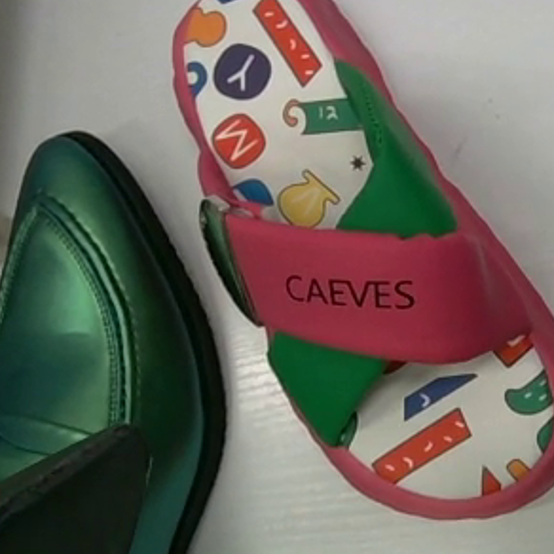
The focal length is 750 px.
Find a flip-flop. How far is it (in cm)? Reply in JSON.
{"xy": [422, 359], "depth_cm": 24.6}
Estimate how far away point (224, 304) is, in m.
0.353
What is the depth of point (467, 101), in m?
0.326
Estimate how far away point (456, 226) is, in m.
0.257
